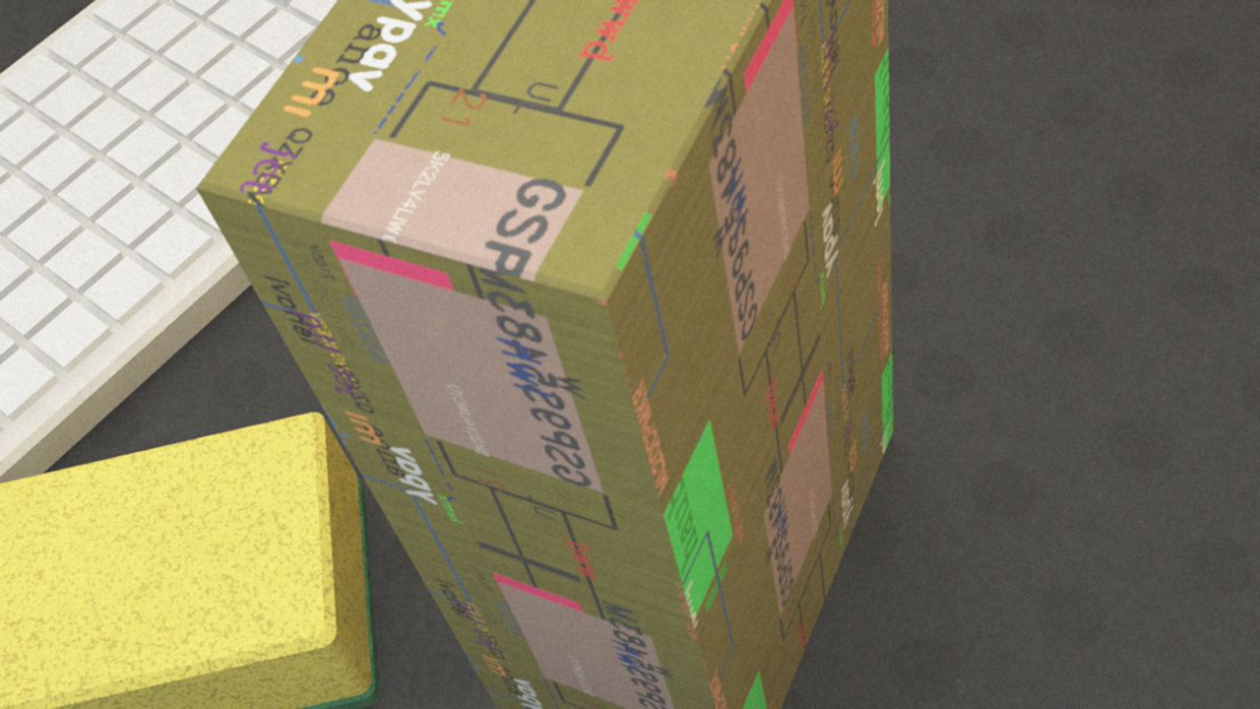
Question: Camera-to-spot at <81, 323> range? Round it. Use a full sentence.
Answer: The estimated depth of the spot at <81, 323> from the camera is 41 cm.

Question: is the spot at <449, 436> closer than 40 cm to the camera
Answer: Yes.

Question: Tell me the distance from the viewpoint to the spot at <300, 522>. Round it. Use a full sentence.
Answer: The depth of the spot at <300, 522> is 34 cm.

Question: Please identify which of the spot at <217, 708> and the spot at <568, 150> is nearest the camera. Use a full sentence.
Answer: Of the spot at <217, 708> and the spot at <568, 150>, the camera is closer to the spot at <568, 150>.

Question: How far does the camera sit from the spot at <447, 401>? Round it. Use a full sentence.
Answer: The depth of the spot at <447, 401> is 22 cm.

